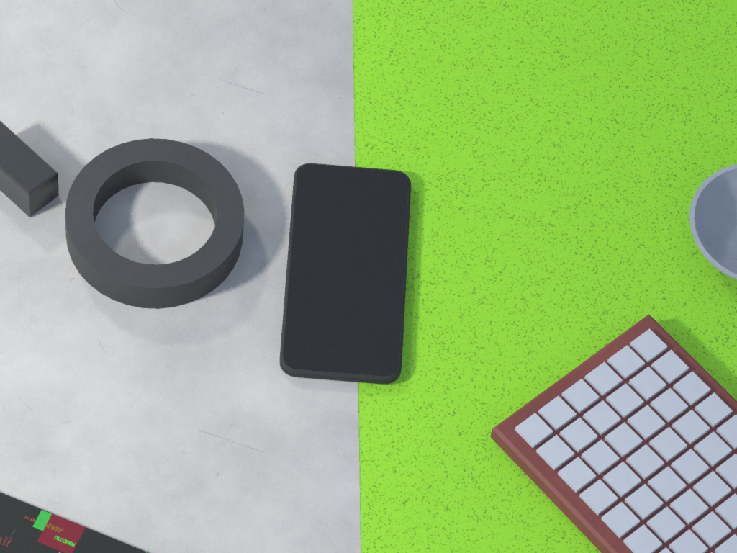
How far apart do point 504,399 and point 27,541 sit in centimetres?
30.1

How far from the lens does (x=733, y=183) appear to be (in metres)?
1.805

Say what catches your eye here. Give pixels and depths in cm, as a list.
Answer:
- phone [346,274]: 175.6 cm

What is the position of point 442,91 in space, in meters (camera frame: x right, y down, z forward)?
(0.048, -0.119, 1.845)

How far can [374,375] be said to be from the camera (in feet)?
5.642

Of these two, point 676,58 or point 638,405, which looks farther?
point 676,58

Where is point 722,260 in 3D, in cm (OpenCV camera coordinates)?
(22.1, -1.0, 178.5)

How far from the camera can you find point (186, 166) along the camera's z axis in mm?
1770

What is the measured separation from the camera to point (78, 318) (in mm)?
1735

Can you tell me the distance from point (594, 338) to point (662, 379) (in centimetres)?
5.4

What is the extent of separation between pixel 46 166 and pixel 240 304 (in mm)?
147

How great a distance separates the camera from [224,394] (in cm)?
171.4

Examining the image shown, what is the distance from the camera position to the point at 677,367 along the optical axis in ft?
5.670

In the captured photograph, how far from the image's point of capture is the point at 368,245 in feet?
5.801

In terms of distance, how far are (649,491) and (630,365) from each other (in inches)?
3.38

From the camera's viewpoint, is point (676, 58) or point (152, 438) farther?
point (676, 58)

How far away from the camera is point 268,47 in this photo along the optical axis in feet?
6.078

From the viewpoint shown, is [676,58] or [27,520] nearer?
[27,520]
